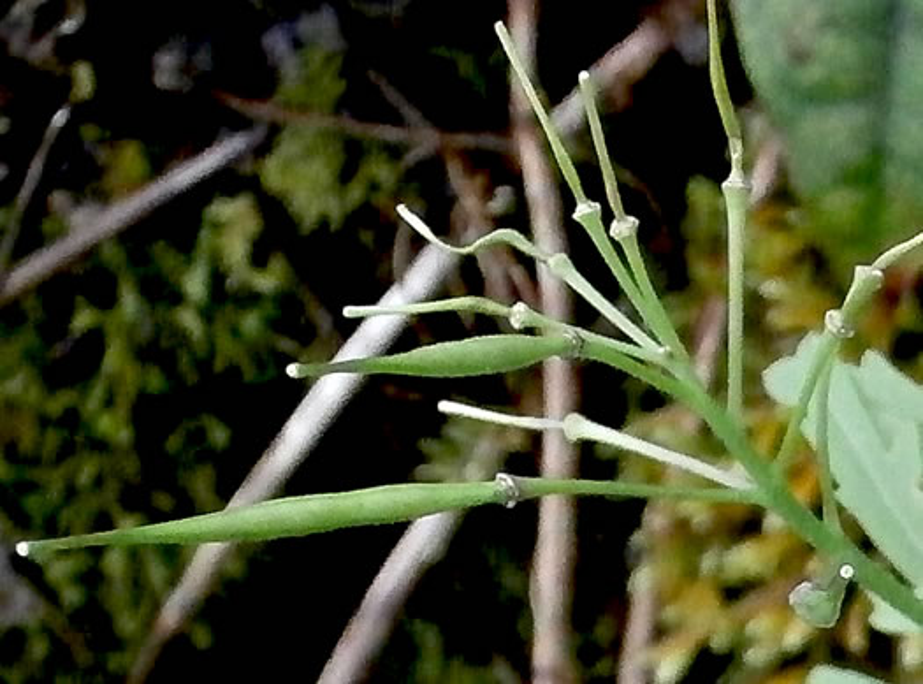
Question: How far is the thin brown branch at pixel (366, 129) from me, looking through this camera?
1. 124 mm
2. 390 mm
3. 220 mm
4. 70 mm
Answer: 3

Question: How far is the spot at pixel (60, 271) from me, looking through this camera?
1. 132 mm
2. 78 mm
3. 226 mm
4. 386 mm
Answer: 3

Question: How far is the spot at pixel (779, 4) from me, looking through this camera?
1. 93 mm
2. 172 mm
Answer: 2

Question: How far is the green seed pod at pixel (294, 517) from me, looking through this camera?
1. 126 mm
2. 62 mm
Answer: 1

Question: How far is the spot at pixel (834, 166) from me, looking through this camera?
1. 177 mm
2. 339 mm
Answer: 1

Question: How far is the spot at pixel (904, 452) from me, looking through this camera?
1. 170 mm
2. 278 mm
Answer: 1

